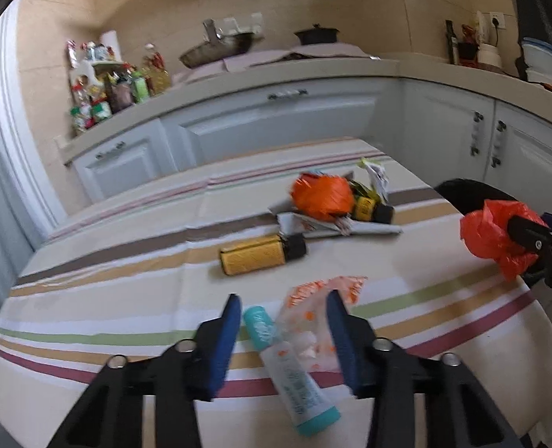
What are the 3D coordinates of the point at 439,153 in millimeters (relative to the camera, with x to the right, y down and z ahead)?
(509, -233, 608)

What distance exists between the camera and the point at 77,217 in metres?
0.427

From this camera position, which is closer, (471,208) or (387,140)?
(471,208)

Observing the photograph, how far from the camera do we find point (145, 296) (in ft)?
0.640

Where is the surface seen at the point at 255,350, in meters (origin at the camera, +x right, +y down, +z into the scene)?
(-0.014, 0.082, 0.140)

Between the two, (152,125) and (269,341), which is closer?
(269,341)

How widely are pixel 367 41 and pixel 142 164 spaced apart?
1173 millimetres

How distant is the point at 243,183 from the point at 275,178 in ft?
0.154

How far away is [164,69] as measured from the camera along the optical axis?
31.61 inches

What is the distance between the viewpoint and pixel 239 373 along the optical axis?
127mm

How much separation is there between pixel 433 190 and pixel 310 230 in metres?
0.176

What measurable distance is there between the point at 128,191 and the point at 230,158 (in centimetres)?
23.9

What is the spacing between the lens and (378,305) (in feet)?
0.493

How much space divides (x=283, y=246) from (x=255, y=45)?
1224 mm

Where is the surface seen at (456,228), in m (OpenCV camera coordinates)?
(0.182, 0.001, 0.194)

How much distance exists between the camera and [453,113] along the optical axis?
1.604 ft

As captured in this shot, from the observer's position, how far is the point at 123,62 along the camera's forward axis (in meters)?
0.770

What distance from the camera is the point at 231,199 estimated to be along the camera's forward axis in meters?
0.316

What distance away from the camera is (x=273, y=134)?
73.4 centimetres

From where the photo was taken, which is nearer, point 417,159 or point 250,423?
point 250,423

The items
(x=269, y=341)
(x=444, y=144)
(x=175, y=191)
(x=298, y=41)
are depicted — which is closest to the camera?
(x=269, y=341)

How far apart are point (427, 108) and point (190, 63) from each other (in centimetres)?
87.0

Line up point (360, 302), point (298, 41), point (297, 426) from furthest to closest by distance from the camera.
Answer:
point (298, 41) → point (360, 302) → point (297, 426)
